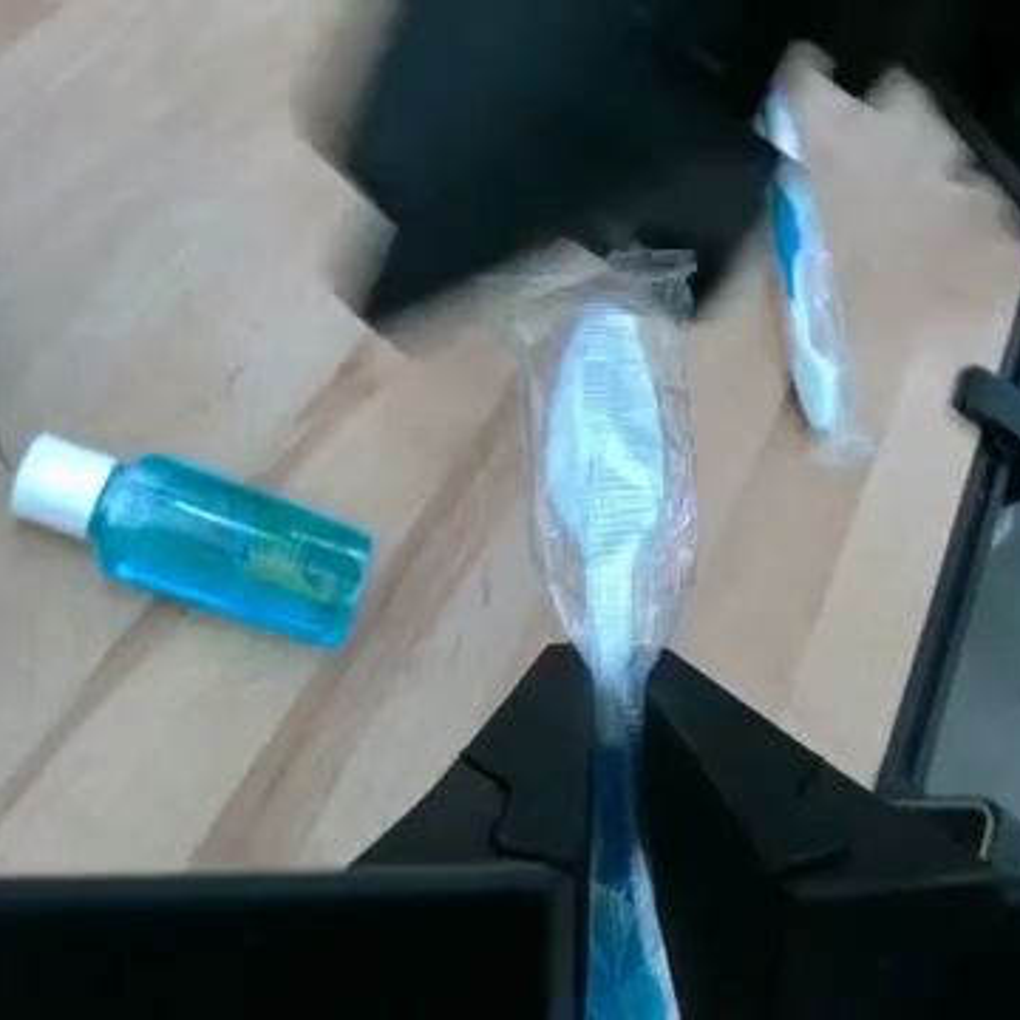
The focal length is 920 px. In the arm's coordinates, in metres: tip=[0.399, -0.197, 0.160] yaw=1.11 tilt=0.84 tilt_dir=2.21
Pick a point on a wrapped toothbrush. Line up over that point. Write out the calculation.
Wrapped toothbrush: at (607, 539)
Going straight down, the gripper lands at: (292, 789)
Gap right in the image ≈ -0.004 m
Gap up in the image ≈ 0.015 m
Image right, in the arm's axes = (cos(yaw), sin(yaw)) = (cos(1.11), sin(1.11)) = (0.445, 0.896)
Image up, in the arm's axes = (-sin(yaw), cos(yaw)) = (-0.896, 0.445)
Move = gap right × image right + gap up × image up = -0.004 × (0.445, 0.896) + 0.015 × (-0.896, 0.445) = (-0.015, 0.003) m
New position = tip + move = (0.399, -0.197) + (-0.015, 0.003) = (0.384, -0.194) m
Distance to move = √((-0.015)² + 0.003²) = 0.015 m
Already lined up (within 0.02 m)? 0.015 < 0.02, so yes
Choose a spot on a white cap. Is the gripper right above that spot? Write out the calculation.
White cap: at (63, 485)
Going straight down, the gripper lands at: (292, 789)
Gap right in the image ≈ -0.067 m
Gap up in the image ≈ 0.068 m
Image right, in the arm's axes = (cos(yaw), sin(yaw)) = (cos(1.11), sin(1.11)) = (0.445, 0.896)
Image up, in the arm's axes = (-sin(yaw), cos(yaw)) = (-0.896, 0.445)
Move = gap right × image right + gap up × image up = -0.067 × (0.445, 0.896) + 0.068 × (-0.896, 0.445) = (-0.091, -0.030) m
New position = tip + move = (0.399, -0.197) + (-0.091, -0.030) = (0.308, -0.227) m
Distance to move = √((-0.091)² + (-0.030)²) = 0.096 m
Lined up (within 0.02 m)? 0.096 ≥ 0.02, so no
